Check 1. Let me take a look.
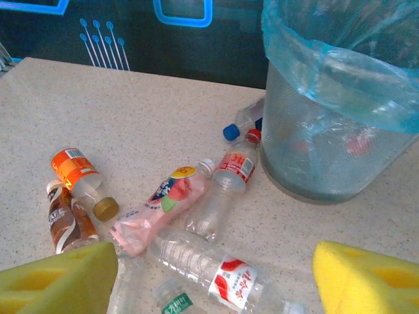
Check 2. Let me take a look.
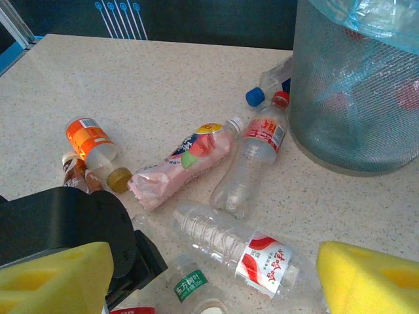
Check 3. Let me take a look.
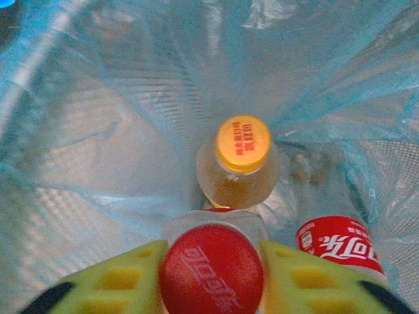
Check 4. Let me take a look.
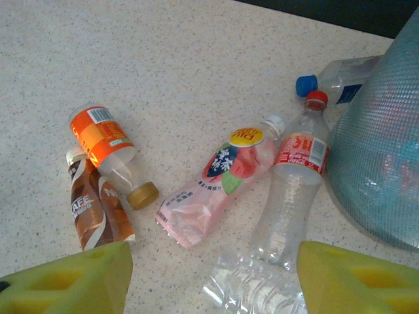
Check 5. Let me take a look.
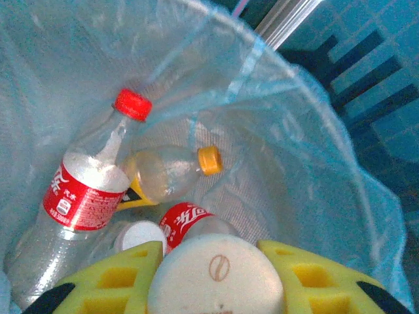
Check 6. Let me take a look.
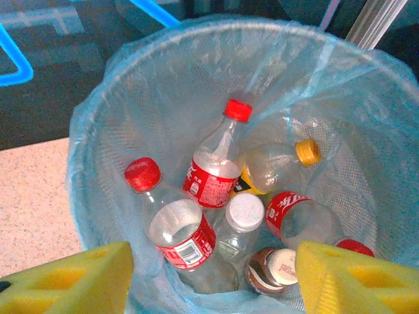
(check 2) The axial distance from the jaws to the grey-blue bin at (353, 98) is 8.5 inches.
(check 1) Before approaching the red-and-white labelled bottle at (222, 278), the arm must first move 0.6 inches right and 8.5 inches down.
